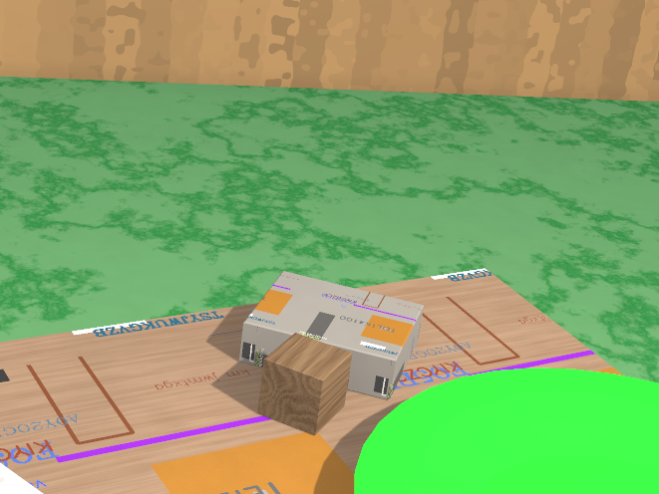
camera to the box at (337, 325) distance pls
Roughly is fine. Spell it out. Seventy-four centimetres.
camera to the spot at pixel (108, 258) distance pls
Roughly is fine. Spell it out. Two hundred thirty-one centimetres.
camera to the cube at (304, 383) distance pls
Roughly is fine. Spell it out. Sixty-seven centimetres.
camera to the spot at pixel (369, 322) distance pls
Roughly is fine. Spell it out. Seventy-five centimetres.
